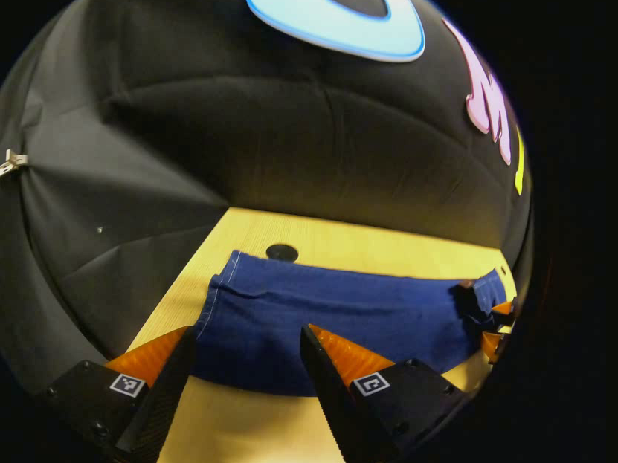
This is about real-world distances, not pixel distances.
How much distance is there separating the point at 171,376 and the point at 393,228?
0.45 m

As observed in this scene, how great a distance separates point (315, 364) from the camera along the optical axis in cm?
11.5

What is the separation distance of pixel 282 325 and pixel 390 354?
5.41 inches

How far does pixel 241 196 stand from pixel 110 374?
0.38m

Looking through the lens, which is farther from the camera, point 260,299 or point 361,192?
point 361,192

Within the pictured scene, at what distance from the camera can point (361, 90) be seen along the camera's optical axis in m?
0.25

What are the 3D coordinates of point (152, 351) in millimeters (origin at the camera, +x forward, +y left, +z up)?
(91, 77, -75)

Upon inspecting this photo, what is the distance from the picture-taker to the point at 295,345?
0.744ft

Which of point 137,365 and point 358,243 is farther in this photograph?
point 358,243

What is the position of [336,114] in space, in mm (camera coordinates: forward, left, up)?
(282, -46, 173)

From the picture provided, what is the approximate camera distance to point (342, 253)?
0.39 metres

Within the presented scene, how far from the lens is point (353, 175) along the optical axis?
360 mm

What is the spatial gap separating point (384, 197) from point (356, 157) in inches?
3.91

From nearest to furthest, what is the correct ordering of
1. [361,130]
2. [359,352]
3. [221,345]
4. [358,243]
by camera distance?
[359,352], [221,345], [361,130], [358,243]

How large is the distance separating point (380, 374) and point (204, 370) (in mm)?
181

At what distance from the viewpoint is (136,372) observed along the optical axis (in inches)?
2.65

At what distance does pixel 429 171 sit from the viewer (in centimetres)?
34.6

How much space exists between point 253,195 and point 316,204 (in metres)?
0.11

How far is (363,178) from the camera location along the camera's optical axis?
36.5 cm

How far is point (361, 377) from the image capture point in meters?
0.09

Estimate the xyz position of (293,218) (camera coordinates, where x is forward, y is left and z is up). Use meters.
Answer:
(0.449, 0.029, 0.027)

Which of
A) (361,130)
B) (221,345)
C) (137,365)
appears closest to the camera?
(137,365)
